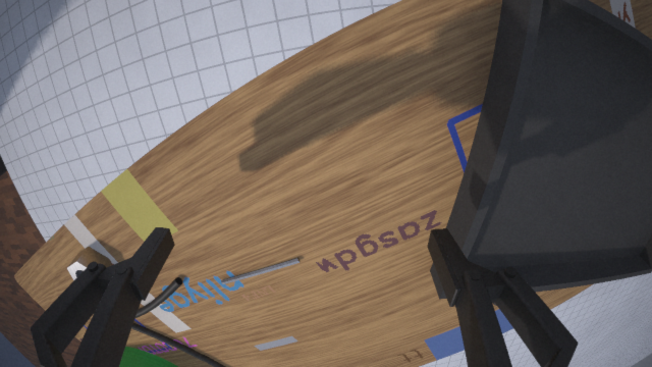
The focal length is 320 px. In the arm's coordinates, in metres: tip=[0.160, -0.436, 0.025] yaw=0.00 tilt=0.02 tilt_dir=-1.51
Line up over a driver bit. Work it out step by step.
Driver bit: pixel (261, 271)
Going straight down, the gripper lands at: (301, 194)
Gap right in the image ≈ -0.026 m
Gap up in the image ≈ -0.052 m
Image right, in the arm's axes = (cos(yaw), sin(yaw)) = (cos(0.00), sin(0.00)) = (1.000, 0.000)
Image up, in the arm's axes = (-sin(yaw), cos(yaw)) = (0.000, 1.000)
Move = gap right · image right + gap up · image up = -0.026 · (1.000, 0.000) + (-0.052) · (0.000, 1.000) = (-0.026, -0.052) m
Target = tip + move = (0.160, -0.436) + (-0.026, -0.052) = (0.134, -0.488) m
Distance to move = √((-0.026)² + (-0.052)²) = 0.058 m
Lined up to begin with (within 0.02 m)? 0.058 ≥ 0.02, so no
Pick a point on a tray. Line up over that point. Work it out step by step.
Tray: pixel (560, 150)
Going straight down, the gripper lands at: (301, 194)
Gap right in the image ≈ 0.141 m
Gap up in the image ≈ 0.029 m
Image right, in the arm's axes = (cos(yaw), sin(yaw)) = (cos(0.00), sin(0.00)) = (1.000, 0.000)
Image up, in the arm's axes = (-sin(yaw), cos(yaw)) = (0.000, 1.000)
Move = gap right · image right + gap up · image up = 0.141 · (1.000, 0.000) + 0.029 · (0.000, 1.000) = (0.141, 0.029) m
Target = tip + move = (0.160, -0.436) + (0.141, 0.029) = (0.301, -0.407) m
Distance to move = √(0.141² + 0.029²) = 0.144 m
Lined up to begin with (within 0.02 m)? 0.144 ≥ 0.02, so no
